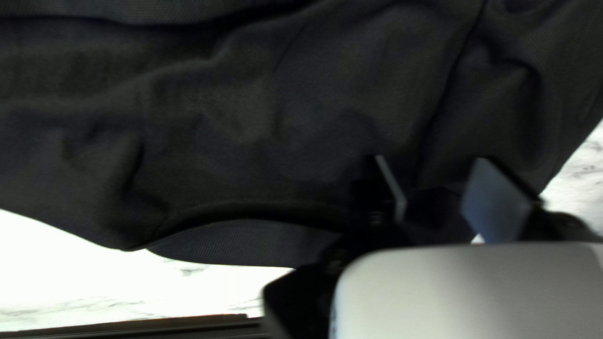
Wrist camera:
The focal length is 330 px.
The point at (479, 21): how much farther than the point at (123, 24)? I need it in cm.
2.6
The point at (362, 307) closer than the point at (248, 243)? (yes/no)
Yes
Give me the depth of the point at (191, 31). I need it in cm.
11.8
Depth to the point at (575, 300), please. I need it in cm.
6.4
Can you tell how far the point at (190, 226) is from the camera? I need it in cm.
16.1
